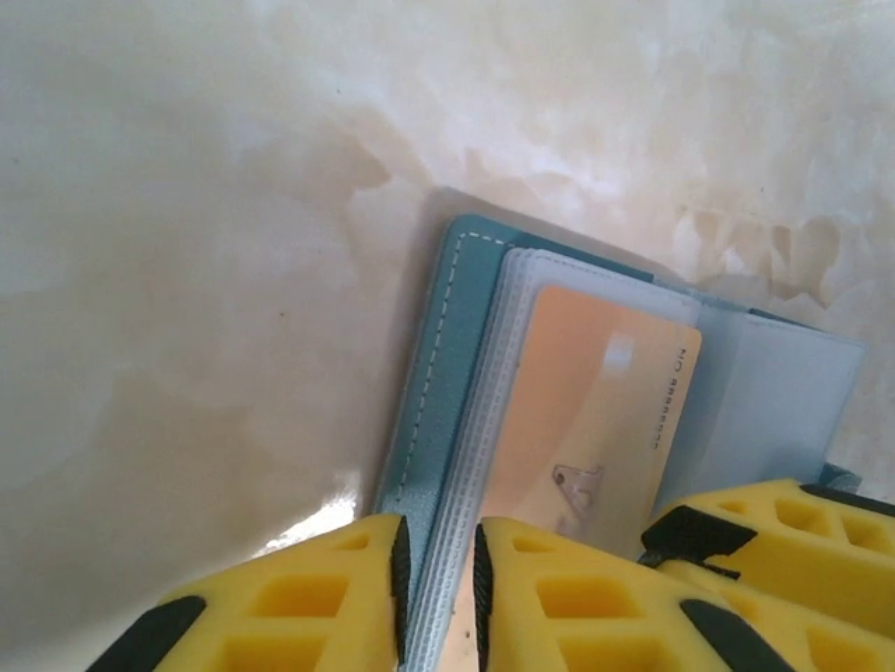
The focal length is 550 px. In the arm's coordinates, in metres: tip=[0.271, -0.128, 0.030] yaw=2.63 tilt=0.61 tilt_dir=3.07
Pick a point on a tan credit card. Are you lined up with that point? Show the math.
Tan credit card: at (588, 406)
Where the gripper would land if lowered vertically: (410, 512)
Offset right in the picture ≈ 0.040 m
Offset up in the picture ≈ 0.015 m
Picture right, in the arm's axes = (cos(yaw), sin(yaw)) = (cos(2.63), sin(2.63)) = (-0.872, 0.490)
Picture up, in the arm's axes = (-sin(yaw), cos(yaw)) = (-0.490, -0.872)
Move = offset right * picture right + offset up * picture up = 0.040 * (-0.872, 0.490) + 0.015 * (-0.490, -0.872) = (-0.042, 0.007) m
Goal = tip + move = (0.271, -0.128) + (-0.042, 0.007) = (0.229, -0.121) m
Distance to move = sqrt((-0.042)^2 + 0.007^2) = 0.043 m
Lined up (within 0.02 m)? 0.043 >= 0.02, so no
